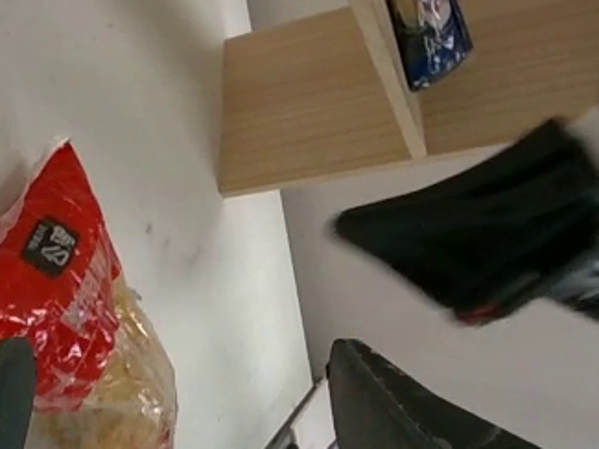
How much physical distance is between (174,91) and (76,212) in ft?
0.994

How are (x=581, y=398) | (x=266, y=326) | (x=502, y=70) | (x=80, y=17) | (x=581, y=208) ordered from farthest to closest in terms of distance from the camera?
1. (x=581, y=398)
2. (x=266, y=326)
3. (x=502, y=70)
4. (x=80, y=17)
5. (x=581, y=208)

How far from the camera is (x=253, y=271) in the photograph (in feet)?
2.673

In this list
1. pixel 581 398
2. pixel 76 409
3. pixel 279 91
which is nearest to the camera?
pixel 76 409

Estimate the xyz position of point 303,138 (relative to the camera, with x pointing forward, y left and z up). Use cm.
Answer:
(74.6, -0.2, 8.6)

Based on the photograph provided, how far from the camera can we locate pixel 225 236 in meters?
0.751

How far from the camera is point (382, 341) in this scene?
3.350 feet

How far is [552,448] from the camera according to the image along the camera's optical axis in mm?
974

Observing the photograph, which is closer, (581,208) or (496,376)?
(581,208)

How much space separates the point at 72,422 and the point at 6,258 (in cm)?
11.0

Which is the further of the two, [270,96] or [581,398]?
[581,398]

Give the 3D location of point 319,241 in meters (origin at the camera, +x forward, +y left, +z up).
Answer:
(1.017, -0.026, -0.025)

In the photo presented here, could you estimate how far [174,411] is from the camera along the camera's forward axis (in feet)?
1.463

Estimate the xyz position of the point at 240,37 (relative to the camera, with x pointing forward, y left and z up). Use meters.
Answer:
(0.822, 0.068, 0.209)

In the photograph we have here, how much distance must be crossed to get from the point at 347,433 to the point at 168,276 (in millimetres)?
499

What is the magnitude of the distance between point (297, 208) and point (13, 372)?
89.4 centimetres

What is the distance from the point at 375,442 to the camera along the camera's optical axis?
0.111 meters

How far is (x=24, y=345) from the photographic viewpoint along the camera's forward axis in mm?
135

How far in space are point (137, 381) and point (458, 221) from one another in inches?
7.99

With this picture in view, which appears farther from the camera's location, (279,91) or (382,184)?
(382,184)

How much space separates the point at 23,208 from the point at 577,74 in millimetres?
506

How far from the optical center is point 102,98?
553 mm

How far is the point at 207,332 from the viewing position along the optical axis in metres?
0.674
